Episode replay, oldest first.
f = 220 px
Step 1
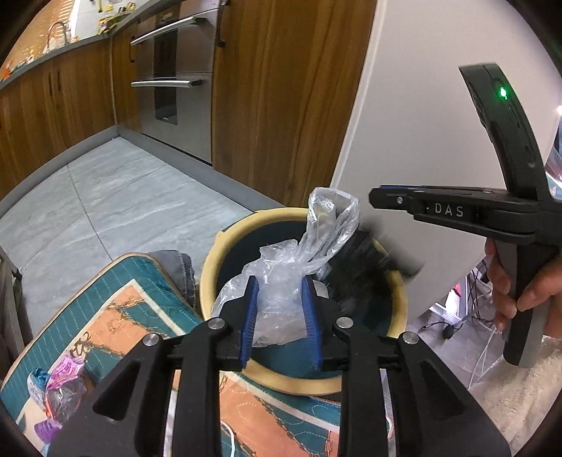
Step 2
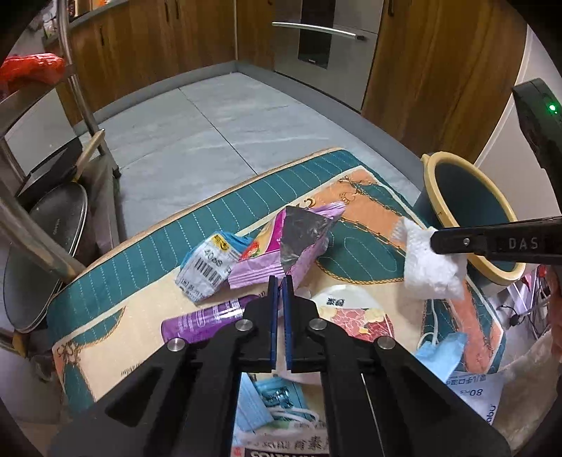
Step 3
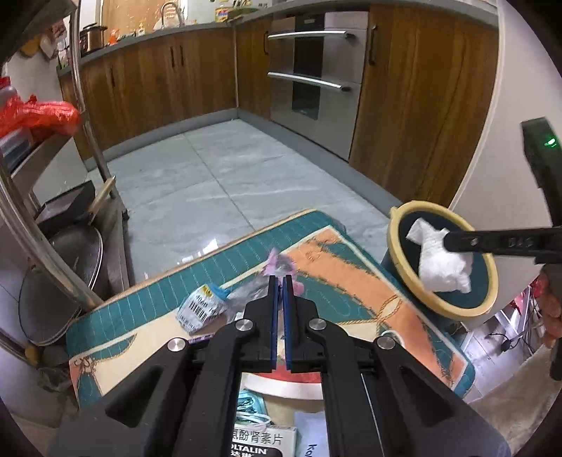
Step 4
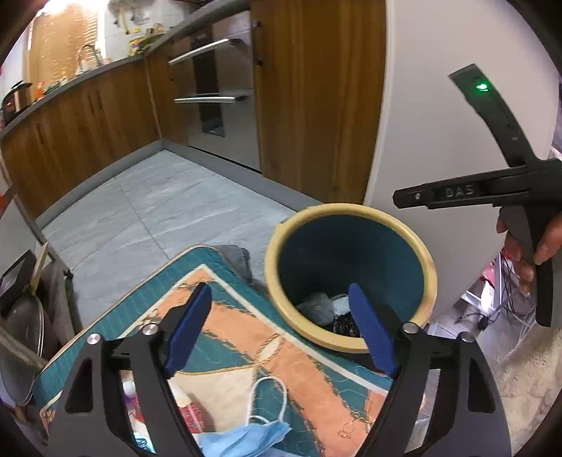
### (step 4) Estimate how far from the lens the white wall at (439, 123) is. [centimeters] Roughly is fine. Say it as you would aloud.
Twenty-three centimetres.

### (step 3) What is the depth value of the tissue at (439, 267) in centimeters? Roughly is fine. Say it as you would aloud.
Sixteen centimetres.

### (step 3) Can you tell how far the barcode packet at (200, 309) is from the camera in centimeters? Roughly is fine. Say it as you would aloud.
Twenty-three centimetres.

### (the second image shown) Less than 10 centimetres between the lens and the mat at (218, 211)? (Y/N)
N.

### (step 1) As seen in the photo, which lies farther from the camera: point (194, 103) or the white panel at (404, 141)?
Point (194, 103).

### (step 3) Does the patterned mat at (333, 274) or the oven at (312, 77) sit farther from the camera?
The oven.

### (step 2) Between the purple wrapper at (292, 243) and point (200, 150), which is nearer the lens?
The purple wrapper at (292, 243).

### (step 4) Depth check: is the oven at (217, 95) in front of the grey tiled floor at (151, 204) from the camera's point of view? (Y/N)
Y.

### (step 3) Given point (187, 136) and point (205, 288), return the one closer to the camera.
Point (205, 288).

